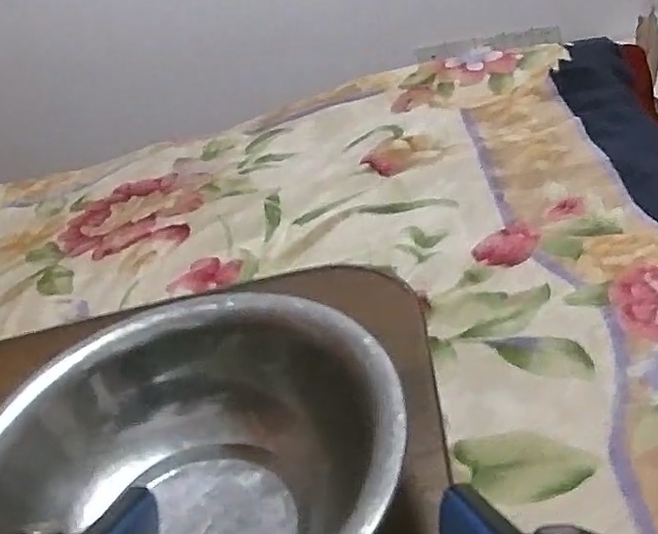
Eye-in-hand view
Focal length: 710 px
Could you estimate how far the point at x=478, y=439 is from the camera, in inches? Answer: 21.7 in
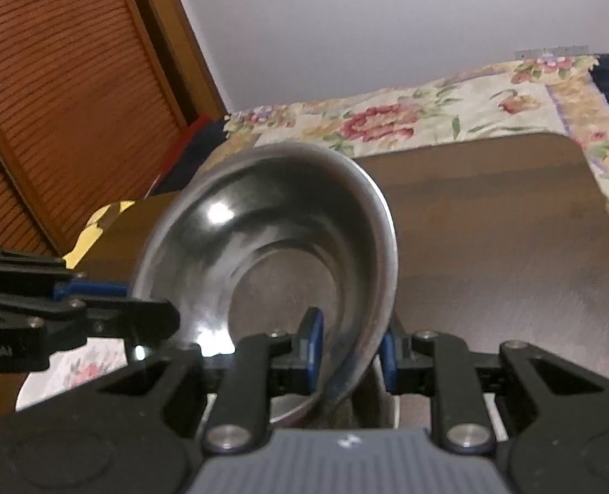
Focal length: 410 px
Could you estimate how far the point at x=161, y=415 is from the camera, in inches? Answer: 2.6 in
